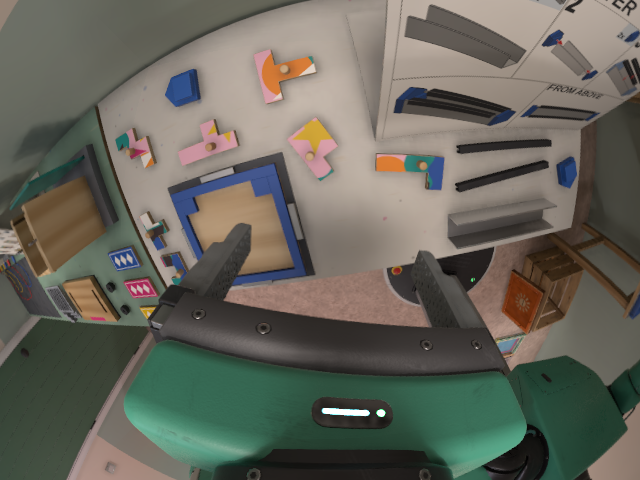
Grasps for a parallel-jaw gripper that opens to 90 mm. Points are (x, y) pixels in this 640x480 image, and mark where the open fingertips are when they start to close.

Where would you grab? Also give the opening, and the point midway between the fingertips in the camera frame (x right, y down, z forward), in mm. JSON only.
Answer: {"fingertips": [[490, 196], [492, 222]], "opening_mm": 49, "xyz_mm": [285, -50, 351]}

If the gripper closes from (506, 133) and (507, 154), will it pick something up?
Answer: Yes

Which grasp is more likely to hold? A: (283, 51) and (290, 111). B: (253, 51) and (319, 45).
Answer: A

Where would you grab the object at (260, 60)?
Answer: [[254, 76], [319, 70]]

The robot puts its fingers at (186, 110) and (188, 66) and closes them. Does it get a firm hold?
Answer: Yes

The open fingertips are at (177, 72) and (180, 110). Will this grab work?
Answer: Yes

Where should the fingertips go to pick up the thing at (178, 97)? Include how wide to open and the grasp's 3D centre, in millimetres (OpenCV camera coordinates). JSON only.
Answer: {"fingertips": [[178, 113], [188, 64]], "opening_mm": 79, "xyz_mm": [-206, -228, 295]}

